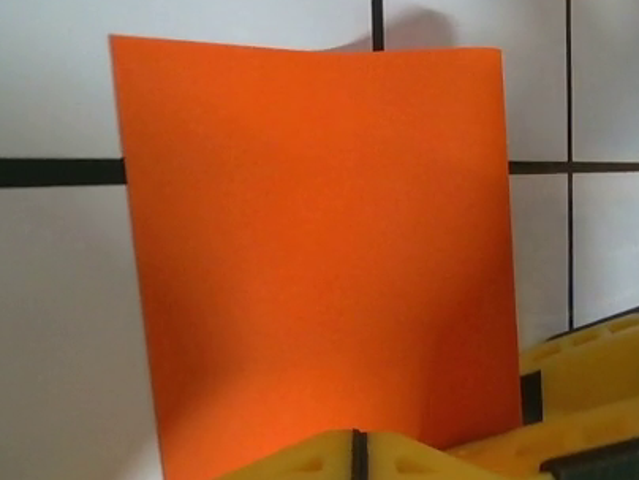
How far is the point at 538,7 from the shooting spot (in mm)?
186

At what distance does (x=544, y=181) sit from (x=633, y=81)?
92 millimetres

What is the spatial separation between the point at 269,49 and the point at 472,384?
8.9 cm

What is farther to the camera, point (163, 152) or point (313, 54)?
point (313, 54)

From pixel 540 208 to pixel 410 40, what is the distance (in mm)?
77

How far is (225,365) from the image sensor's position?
10.9 centimetres

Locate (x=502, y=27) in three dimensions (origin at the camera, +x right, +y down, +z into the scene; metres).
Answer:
(0.051, -0.059, 0.171)

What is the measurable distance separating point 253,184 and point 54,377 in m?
0.045

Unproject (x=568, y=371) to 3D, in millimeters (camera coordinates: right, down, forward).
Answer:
(68, 36, 166)

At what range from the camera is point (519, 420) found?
15.3 centimetres

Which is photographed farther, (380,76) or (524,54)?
(524,54)

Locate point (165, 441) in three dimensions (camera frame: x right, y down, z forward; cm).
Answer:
(-2.4, 3.2, 10.1)

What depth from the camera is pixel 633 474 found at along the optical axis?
10.0cm

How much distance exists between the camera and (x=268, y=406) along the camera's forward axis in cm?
11.6

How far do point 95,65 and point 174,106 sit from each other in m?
0.014

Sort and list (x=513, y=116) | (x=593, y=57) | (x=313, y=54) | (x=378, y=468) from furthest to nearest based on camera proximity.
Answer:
(x=593, y=57)
(x=513, y=116)
(x=313, y=54)
(x=378, y=468)

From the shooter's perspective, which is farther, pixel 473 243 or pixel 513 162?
pixel 513 162

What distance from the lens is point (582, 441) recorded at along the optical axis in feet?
0.365

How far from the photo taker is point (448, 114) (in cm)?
13.8

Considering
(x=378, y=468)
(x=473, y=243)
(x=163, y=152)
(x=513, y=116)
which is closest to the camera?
(x=378, y=468)

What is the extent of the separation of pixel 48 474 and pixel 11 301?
0.025m

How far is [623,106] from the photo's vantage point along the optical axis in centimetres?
24.1

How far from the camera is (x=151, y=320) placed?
0.323 feet
